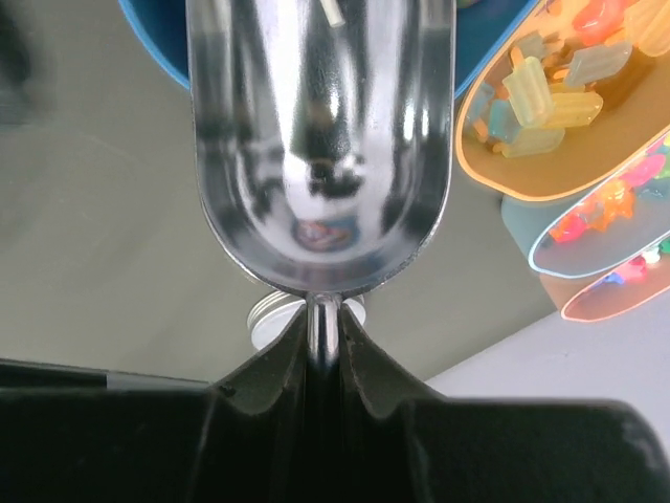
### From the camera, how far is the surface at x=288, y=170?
about 10.2 centimetres

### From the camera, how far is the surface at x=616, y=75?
about 18.0 centimetres

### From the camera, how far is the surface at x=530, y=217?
about 22.2 centimetres

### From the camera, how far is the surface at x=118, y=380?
about 31.6 centimetres

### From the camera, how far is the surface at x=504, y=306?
about 38.3 centimetres

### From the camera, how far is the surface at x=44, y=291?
about 21.6 centimetres

